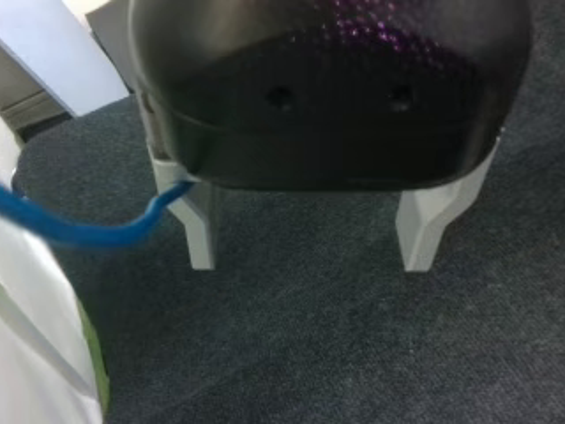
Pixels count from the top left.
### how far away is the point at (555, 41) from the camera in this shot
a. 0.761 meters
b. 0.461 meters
a

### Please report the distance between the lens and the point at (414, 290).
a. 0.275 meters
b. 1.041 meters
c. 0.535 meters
c

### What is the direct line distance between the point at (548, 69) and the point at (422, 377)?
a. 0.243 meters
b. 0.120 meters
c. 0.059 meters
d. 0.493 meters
d

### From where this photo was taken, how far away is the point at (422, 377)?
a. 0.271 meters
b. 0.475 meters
b

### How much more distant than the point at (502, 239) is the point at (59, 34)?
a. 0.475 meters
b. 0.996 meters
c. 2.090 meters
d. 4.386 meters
a

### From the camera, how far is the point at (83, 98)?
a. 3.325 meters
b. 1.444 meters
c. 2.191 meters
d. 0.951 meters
d

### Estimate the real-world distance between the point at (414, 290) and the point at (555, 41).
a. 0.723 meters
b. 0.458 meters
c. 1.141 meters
b

